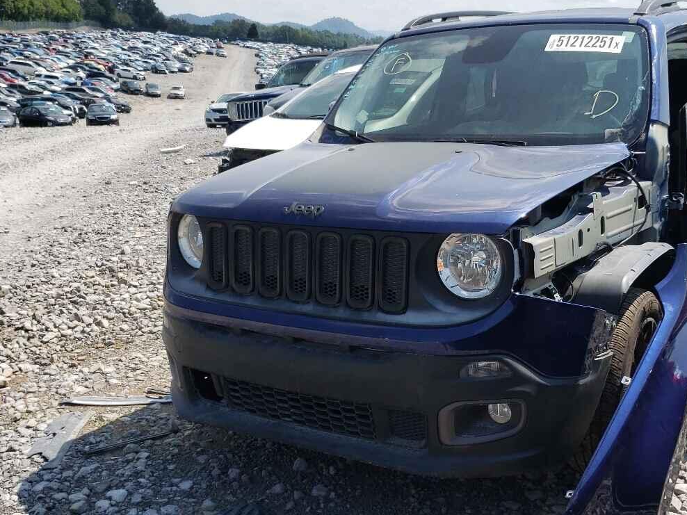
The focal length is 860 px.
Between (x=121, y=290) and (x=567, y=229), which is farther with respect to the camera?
(x=121, y=290)

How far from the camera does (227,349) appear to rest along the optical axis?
143 inches

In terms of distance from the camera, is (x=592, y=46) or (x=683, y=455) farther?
(x=592, y=46)

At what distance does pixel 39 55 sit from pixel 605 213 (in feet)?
275

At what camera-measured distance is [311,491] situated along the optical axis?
3.93 metres

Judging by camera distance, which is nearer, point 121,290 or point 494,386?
point 494,386

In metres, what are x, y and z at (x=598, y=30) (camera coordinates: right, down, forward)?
(1.36, -1.21, 4.58)

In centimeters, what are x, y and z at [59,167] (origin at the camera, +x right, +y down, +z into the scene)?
(-535, -168, 1676)

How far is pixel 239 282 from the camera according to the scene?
3.71 metres

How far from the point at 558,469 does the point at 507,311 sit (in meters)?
0.75

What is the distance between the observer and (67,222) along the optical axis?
10637mm

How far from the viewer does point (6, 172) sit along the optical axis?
16202 millimetres

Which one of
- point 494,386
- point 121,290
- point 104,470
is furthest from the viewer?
point 121,290

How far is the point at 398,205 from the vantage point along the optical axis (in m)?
3.34

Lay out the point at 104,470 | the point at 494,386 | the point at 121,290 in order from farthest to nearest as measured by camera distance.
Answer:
the point at 121,290 > the point at 104,470 > the point at 494,386

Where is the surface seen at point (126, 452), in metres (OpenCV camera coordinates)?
(-1.10, 1.00, 4.45)

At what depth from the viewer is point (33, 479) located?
421cm

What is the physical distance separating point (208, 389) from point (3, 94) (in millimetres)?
43571

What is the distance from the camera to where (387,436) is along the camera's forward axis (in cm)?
339

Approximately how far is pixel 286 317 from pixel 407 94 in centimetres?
196

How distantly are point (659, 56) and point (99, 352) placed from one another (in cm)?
409

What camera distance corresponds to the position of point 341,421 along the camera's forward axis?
11.5 ft

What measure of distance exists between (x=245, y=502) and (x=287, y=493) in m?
0.20
